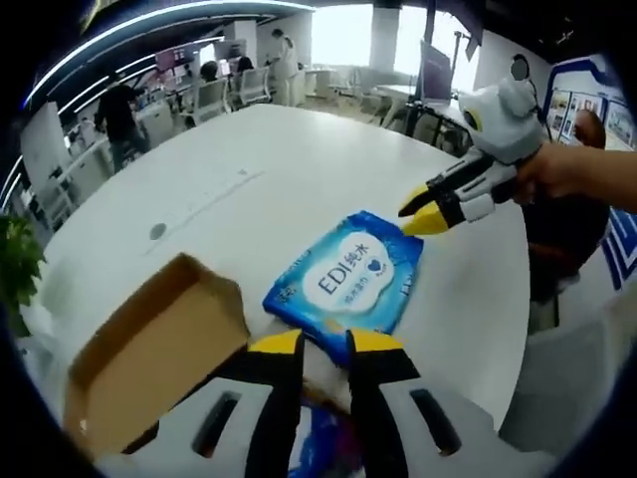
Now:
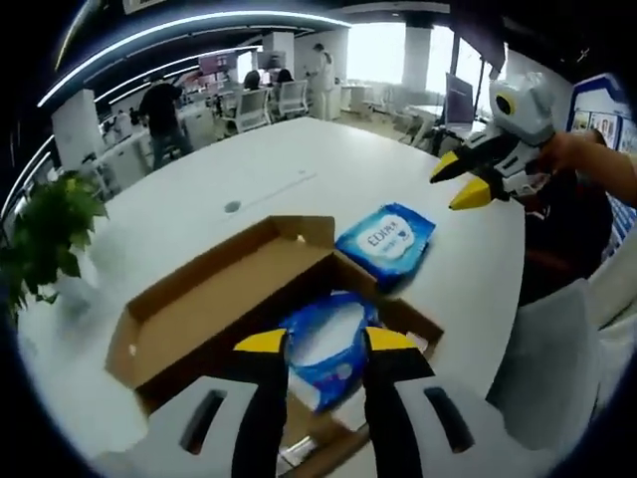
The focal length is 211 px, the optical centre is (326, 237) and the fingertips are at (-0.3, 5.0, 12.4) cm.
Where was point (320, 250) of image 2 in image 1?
[234, 328]
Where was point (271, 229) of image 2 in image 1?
[186, 272]
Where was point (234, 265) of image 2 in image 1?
[151, 325]
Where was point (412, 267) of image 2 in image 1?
[392, 321]
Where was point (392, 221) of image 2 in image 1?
[359, 244]
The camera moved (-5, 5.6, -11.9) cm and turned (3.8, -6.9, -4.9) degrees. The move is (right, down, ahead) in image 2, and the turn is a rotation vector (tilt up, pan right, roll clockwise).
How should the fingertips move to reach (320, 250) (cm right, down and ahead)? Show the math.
Same point in image 1: (234, 328)
Lens distortion: too large to triangulate
Estimated depth ≈ 25.1 cm
Right of the camera = (x - centre x) × depth / focal length = (320 - 326) × 25.1 / 211 = -0.7 cm
Down from the camera = (y - centre y) × depth / focal length = (250 - 237) × 25.1 / 211 = 1.5 cm
Offset = (right, down, depth) - fingertips = (-0.7, 1.5, 25.1) - (-0.3, 5.0, 12.4) = (-0.4, -3.5, 12.7) cm
Is that point where the fingertips would close? no
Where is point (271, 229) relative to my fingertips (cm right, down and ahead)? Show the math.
Same point in image 1: (186, 272)
Lens distortion: too large to triangulate
Estimated depth ≈ 34.9 cm
Right of the camera ≈ -9.3 cm
Down from the camera ≈ -1.4 cm
Offset = (right, down, depth) - fingertips = (-9.3, -1.4, 34.9) - (-0.3, 5.0, 12.4) = (-9.0, -6.4, 22.5) cm
Is that point where the fingertips would close? no
